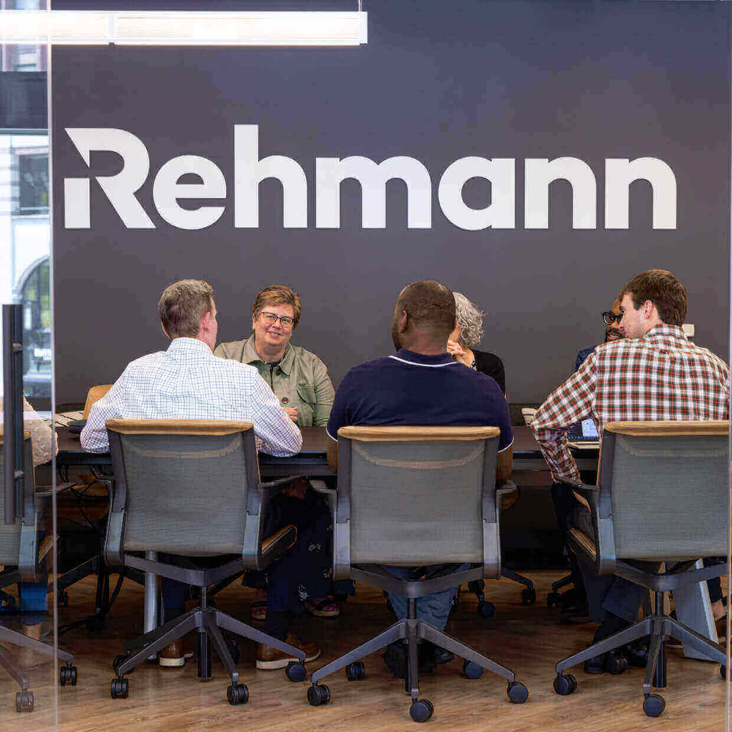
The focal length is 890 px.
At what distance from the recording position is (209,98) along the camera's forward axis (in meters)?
5.50

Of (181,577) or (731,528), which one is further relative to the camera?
(181,577)

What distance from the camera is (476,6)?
216 inches

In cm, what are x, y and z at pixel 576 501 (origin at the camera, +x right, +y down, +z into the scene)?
(82, 53, 346)

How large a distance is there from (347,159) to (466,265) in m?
0.99

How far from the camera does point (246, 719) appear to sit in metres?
2.90

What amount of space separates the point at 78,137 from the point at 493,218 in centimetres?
261

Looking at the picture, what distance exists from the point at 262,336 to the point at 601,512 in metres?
2.02

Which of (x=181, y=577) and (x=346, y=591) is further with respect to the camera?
(x=346, y=591)

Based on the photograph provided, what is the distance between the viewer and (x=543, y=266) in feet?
18.4

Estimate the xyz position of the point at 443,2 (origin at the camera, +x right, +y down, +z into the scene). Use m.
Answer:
(0.47, -2.24, 5.48)

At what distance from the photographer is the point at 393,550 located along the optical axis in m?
2.91

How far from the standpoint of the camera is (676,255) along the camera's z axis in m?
5.63

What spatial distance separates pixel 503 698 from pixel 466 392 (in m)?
1.08

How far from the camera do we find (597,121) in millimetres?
5555

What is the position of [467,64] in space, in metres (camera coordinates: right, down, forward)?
(0.63, -1.87, 5.51)

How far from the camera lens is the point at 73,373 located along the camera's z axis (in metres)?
5.55

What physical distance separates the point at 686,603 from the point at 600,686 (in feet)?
1.48

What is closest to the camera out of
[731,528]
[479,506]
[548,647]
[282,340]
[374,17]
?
[731,528]

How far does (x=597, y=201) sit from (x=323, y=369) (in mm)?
2234

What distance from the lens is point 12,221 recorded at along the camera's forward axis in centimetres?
197

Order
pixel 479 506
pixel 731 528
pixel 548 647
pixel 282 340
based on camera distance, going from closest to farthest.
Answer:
pixel 731 528, pixel 479 506, pixel 548 647, pixel 282 340

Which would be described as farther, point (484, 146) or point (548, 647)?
point (484, 146)
